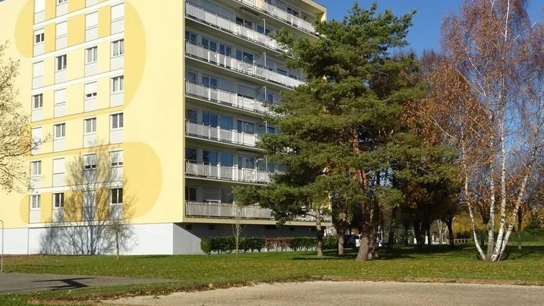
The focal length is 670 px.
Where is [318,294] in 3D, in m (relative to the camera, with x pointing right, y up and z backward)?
(0.97, -2.98, -14.15)

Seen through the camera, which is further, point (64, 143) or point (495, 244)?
point (64, 143)

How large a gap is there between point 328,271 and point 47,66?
125ft

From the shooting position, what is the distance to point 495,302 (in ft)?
41.3

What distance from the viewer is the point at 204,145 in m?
49.6

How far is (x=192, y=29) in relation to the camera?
49699 millimetres

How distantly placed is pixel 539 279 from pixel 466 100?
15.0m

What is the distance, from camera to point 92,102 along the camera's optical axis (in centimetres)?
4970

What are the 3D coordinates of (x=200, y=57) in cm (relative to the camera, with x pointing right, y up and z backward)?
(-523, 699, -4892)

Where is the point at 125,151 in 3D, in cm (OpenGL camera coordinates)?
(-1051, 11, -4757)

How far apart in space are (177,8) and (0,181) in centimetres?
1811

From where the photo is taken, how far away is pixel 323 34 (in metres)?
34.0

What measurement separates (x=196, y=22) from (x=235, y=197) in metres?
18.2

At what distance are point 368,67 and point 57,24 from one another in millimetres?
30837

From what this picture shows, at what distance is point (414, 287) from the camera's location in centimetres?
1634

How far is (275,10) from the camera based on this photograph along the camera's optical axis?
57782 millimetres

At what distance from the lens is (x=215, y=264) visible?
2772 cm

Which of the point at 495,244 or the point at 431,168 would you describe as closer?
the point at 431,168

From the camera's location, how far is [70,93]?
50.9 m

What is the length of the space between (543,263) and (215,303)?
64.6 ft

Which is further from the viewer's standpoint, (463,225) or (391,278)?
(463,225)

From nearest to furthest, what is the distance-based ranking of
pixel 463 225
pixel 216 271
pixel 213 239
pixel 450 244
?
pixel 216 271
pixel 213 239
pixel 450 244
pixel 463 225

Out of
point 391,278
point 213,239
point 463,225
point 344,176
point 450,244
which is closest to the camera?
point 391,278
